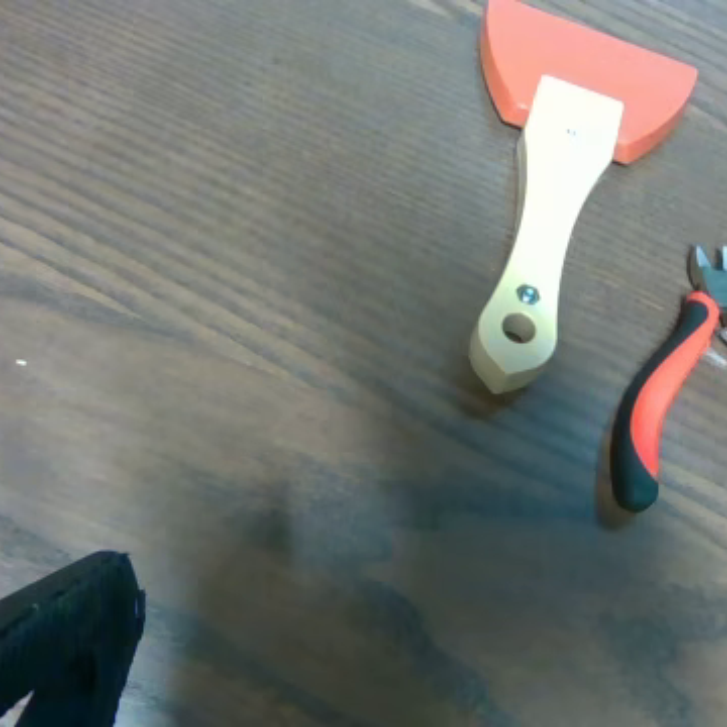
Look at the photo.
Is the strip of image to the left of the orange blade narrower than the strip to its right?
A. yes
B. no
B.
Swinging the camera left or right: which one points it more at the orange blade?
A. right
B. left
A.
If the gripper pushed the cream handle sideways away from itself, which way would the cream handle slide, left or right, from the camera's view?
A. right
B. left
A.
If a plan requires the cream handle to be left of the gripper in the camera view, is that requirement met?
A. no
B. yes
A.
